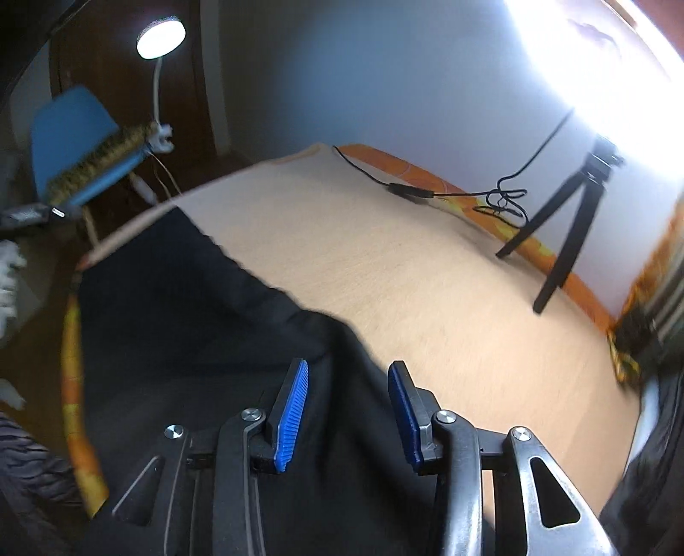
| far object the beige cloth near (427, 273) vs the spot at (199, 407) | The beige cloth near (427, 273). |
| more distant of the spot at (305, 206) / the pants near (184, 324) | The spot at (305, 206). |
| foreground pick, the spot at (290, 125) vs the spot at (530, 328) | The spot at (530, 328). |
| camera depth of the spot at (359, 236) | 29.9 centimeters. |
| the spot at (366, 121) distance from lens | 44.7 centimeters. |
| viewer distance to the spot at (114, 287) | 23.2 centimeters. |
| real distance the beige cloth near (427, 273) to the pants near (184, 324) | 24.1 centimeters. |
| real distance the spot at (366, 121) to the spot at (359, 236) | 31.9 centimeters. |
